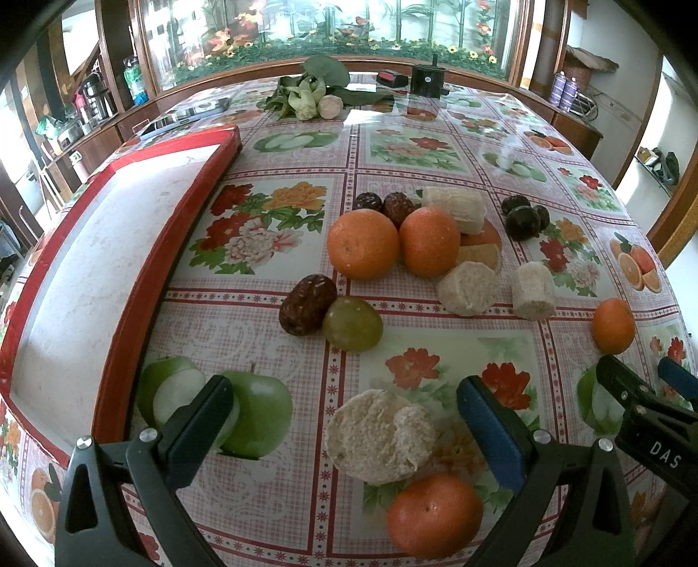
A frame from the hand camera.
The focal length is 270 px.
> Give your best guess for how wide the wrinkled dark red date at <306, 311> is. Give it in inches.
0.7 in
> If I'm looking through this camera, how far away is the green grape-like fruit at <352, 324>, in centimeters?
10.9 cm
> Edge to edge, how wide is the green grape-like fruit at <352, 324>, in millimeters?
25 mm
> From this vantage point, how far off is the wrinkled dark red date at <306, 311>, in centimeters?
11.3 cm
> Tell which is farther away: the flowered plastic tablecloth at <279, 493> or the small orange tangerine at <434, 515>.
The flowered plastic tablecloth
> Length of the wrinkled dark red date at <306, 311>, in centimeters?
3.1 cm
